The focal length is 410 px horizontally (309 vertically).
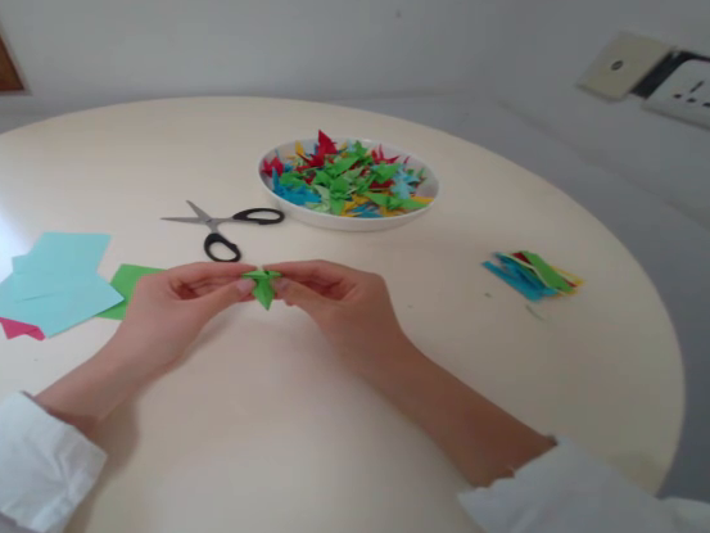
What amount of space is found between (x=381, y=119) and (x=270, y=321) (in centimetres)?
48.6

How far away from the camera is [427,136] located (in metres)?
0.65

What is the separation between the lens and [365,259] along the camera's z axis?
416 mm

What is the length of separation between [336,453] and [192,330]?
13.3 centimetres

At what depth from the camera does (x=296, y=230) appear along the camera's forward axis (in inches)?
16.71

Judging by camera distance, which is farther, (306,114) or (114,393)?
(306,114)

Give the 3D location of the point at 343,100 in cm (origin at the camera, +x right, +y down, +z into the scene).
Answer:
(-2.4, -42.7, 80.0)

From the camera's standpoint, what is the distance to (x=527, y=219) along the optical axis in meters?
0.52

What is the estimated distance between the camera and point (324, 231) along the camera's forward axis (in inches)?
17.05

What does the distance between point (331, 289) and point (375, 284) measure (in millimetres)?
38

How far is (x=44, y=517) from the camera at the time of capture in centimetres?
16.9

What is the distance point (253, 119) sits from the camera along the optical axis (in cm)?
57.3

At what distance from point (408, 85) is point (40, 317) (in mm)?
844

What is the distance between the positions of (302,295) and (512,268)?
24.9 centimetres

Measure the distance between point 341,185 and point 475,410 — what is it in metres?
0.28

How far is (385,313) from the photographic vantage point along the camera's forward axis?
28.8 centimetres

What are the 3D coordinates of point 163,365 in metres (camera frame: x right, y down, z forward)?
(-0.119, 0.084, 0.240)

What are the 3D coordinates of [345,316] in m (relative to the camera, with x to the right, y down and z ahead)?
(-0.008, 0.042, 0.271)

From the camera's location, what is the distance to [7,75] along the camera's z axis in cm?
47.0
